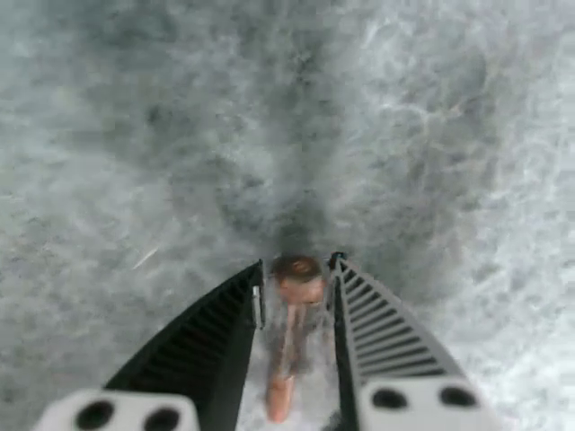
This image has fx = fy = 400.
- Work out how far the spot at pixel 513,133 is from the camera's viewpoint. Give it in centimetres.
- 14.3 cm
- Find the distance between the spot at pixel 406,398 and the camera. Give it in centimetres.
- 7.2 cm
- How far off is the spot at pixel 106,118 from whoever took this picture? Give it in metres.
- 0.110 m
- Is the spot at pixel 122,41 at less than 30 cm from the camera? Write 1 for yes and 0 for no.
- 1
